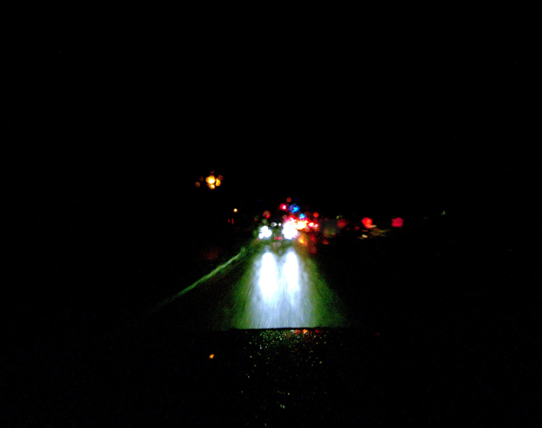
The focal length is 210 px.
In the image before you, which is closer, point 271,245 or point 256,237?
point 271,245

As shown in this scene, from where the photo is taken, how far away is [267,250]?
12.1 meters

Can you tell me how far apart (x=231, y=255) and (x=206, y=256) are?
1.26m

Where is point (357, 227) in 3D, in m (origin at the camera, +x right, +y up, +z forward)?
(5.84, -0.94, 13.98)

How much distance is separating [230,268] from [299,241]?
32.2 ft

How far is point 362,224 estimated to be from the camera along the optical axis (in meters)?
13.2

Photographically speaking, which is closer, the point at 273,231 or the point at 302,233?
the point at 273,231

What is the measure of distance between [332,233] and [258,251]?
1557 cm

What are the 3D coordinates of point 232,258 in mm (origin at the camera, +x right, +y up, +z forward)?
(-1652, -1903, 8936)

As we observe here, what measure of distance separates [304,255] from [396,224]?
608 cm

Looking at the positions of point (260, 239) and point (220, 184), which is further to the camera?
point (220, 184)

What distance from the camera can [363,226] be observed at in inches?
500

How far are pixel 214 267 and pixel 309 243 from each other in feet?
29.4

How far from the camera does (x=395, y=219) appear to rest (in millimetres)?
11590

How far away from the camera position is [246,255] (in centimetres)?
1058

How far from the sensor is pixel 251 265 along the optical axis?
817 cm

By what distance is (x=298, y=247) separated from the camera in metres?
13.0

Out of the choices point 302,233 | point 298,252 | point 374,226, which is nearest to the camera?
point 298,252

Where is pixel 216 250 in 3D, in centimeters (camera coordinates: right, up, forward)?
(-307, -206, 1185)

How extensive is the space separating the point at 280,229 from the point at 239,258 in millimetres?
5786

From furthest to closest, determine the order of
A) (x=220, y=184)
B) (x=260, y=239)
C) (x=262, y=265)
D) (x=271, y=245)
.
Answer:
(x=220, y=184) → (x=260, y=239) → (x=271, y=245) → (x=262, y=265)

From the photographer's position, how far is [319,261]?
27.8ft

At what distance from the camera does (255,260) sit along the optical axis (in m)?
9.17
